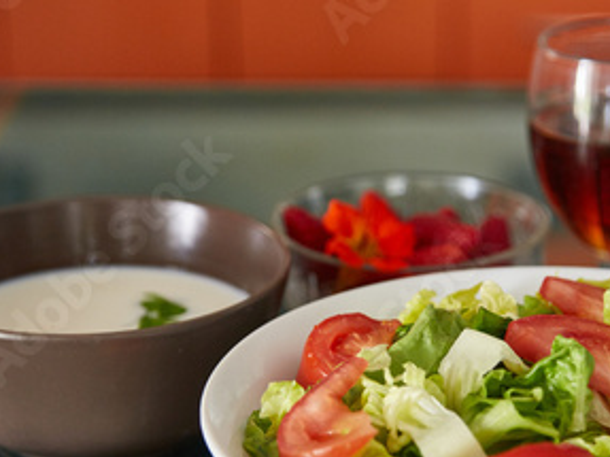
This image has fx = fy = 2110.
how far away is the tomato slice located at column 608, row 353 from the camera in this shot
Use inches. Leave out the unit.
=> 28.5
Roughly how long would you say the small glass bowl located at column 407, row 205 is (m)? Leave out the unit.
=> 0.119
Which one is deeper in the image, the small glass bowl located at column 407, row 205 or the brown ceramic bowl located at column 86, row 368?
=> small glass bowl
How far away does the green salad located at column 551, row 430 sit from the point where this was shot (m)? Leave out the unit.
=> 0.692
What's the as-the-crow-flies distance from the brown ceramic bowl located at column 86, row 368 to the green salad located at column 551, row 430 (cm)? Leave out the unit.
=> 17.8
